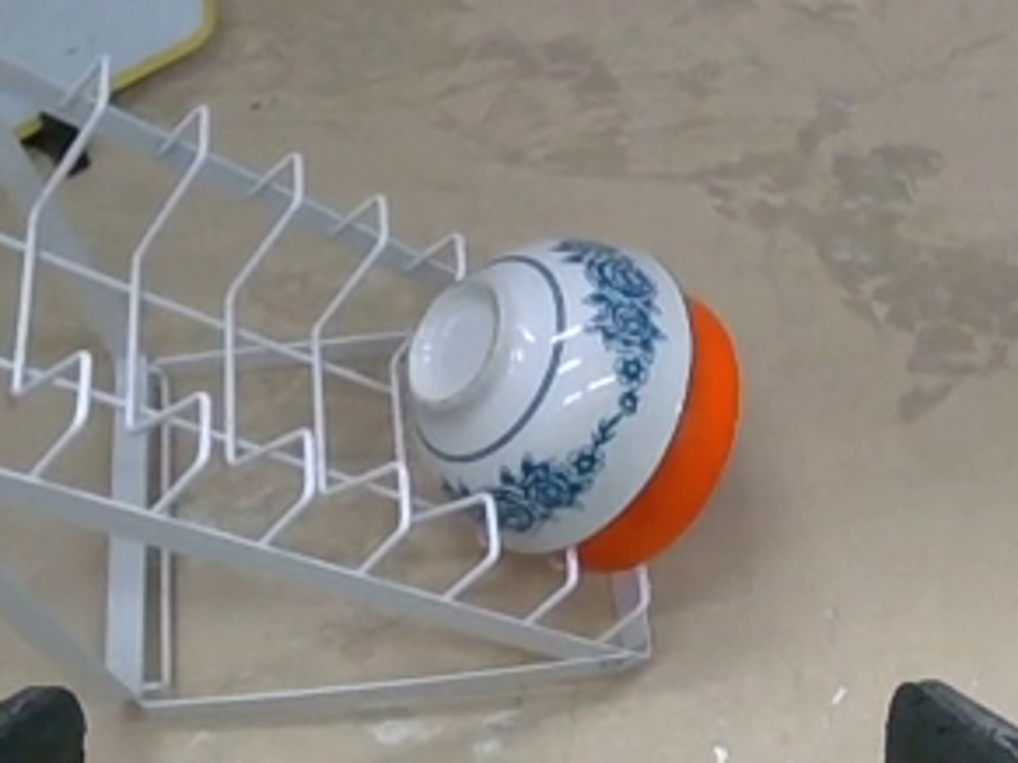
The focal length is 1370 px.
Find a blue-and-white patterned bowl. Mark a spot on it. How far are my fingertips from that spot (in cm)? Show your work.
Where the fingertips would meet: at (481, 717), depth ≈ 14.8 cm
Blue-and-white patterned bowl: at (550, 369), depth ≈ 44.5 cm
Ahead = object depth − fingertip depth = 44.5 − 14.8 = 29.7 cm
Right of the fingertips ≈ 0.6 cm
Down from the fingertips ≈ -6.3 cm
Distance = √(ahead² + right² + down²) = √(29.7² + 0.6² + (-6.3)²) = 30.4 cm
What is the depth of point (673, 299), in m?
0.47
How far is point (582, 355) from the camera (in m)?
0.45
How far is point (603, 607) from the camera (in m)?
0.55
